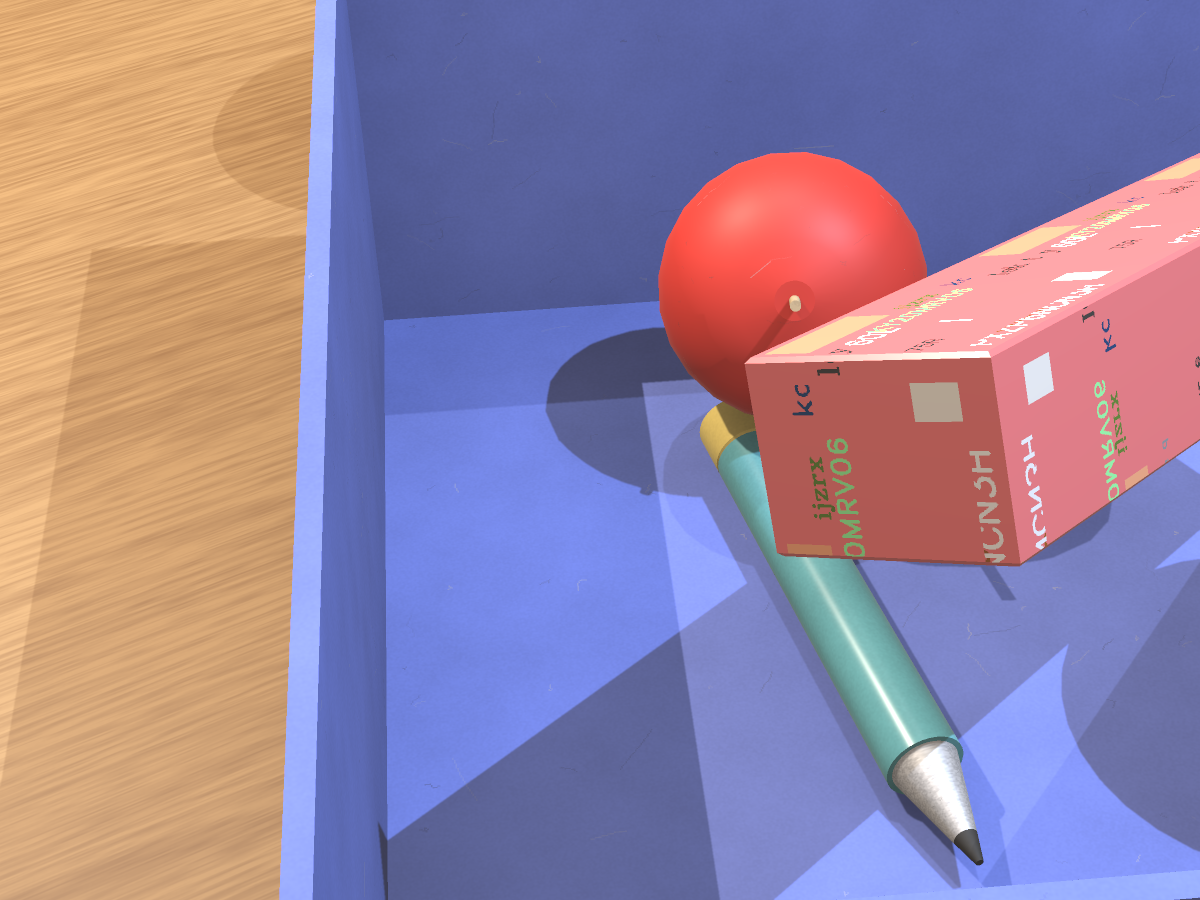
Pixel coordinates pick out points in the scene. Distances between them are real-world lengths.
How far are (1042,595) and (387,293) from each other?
0.195m

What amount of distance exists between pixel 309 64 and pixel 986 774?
1.169ft

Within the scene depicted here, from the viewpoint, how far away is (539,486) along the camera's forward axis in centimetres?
53.0

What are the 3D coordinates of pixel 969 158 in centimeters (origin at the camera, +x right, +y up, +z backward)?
(9.8, 7.7, -56.3)

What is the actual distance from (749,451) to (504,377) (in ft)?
0.268

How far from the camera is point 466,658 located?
48.6 centimetres

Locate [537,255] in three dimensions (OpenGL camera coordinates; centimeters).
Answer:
(-1.7, 5.2, -57.3)

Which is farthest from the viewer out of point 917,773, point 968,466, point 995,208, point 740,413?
point 995,208

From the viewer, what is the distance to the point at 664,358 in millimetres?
567

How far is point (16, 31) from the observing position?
0.718 meters

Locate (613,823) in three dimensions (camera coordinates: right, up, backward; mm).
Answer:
(3, -79, -449)

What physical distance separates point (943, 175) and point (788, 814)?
19.6 centimetres

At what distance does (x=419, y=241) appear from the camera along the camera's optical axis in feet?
1.859

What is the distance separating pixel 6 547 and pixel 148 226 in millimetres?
137

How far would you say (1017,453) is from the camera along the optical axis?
0.316 m

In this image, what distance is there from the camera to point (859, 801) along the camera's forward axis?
17.79 inches

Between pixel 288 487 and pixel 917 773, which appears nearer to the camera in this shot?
pixel 917 773

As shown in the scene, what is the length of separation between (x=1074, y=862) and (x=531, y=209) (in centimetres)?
22.5

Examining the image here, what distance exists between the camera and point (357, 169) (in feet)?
1.682

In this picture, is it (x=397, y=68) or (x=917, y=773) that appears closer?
(x=917, y=773)

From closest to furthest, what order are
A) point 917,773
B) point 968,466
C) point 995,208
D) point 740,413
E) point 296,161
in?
point 968,466 → point 917,773 → point 740,413 → point 995,208 → point 296,161

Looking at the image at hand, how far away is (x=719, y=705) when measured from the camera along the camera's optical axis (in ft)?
1.553

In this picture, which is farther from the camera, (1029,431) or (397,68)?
(397,68)
